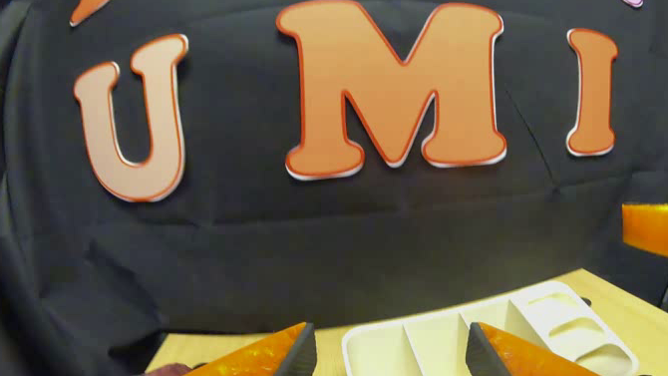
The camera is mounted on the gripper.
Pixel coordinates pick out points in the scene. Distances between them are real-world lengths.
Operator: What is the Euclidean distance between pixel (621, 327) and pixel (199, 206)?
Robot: 89.5 cm
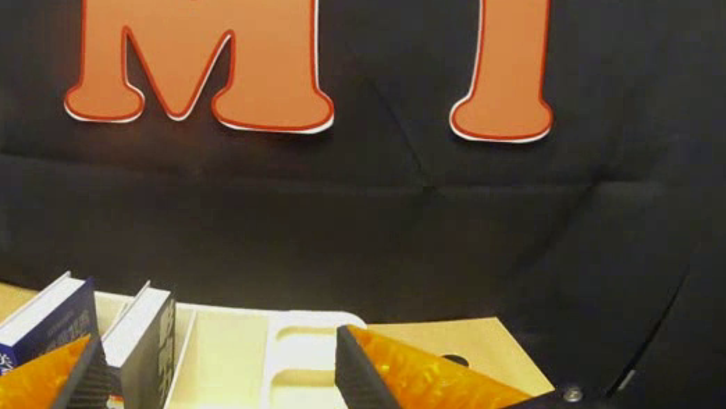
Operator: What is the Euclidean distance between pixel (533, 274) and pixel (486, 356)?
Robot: 17.0 cm
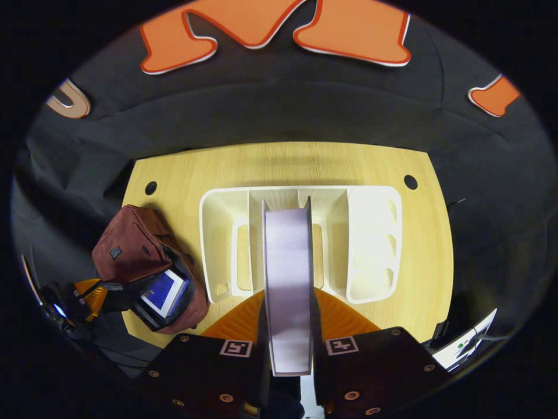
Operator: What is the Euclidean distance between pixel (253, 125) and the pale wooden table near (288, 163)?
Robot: 17.2 cm
